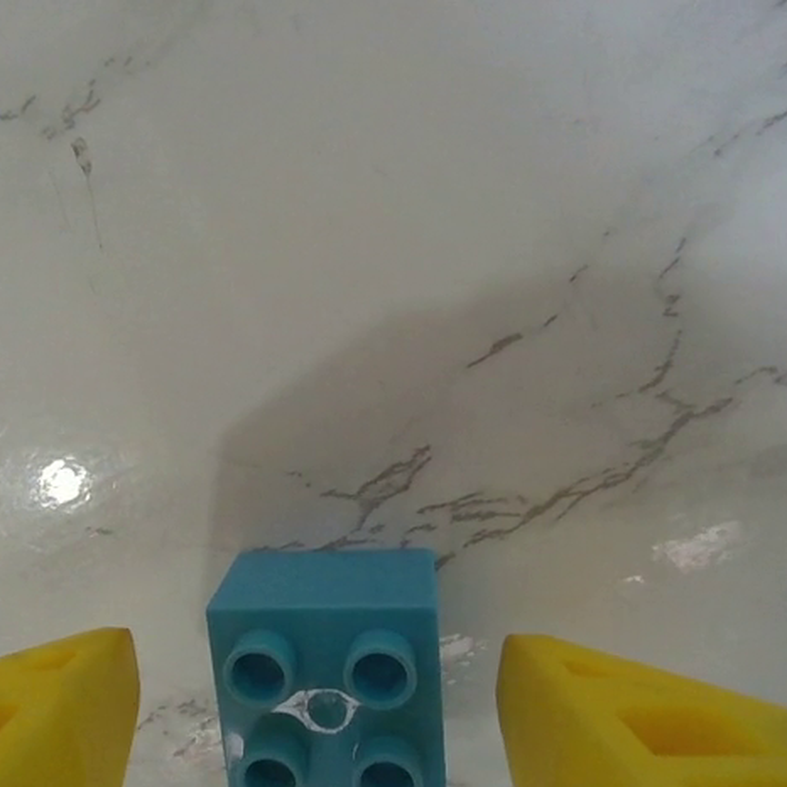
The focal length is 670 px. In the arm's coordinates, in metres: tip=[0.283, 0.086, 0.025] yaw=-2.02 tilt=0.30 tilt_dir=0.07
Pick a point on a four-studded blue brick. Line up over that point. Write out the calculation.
Four-studded blue brick: pixel (325, 696)
Going straight down, the gripper lands at: (319, 667)
Error right in the image ≈ 0.001 m
Error up in the image ≈ -0.002 m
Image right, in the arm's axes = (cos(yaw), sin(yaw)) = (cos(-2.02), sin(-2.02)) = (-0.434, -0.901)
Image up, in the arm's axes = (-sin(yaw), cos(yaw)) = (0.901, -0.434)
Move = error right × image right + error up × image up = 0.001 × (-0.434, -0.901) + (-0.002) × (0.901, -0.434) = (-0.002, 0.000) m
New position = tip + move = (0.283, 0.086) + (-0.002, 0.000) = (0.281, 0.086) m
Distance to move = √((-0.002)² + 0.000²) = 0.002 m
Lined up to begin with (within 0.02 m)? 0.002 < 0.02, so yes
